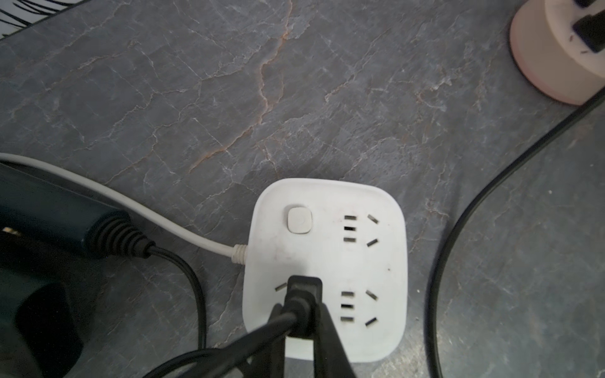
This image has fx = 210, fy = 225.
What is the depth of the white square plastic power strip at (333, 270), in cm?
12.4
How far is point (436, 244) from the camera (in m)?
0.16
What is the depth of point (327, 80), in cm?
18.2
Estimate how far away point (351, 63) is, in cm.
18.6
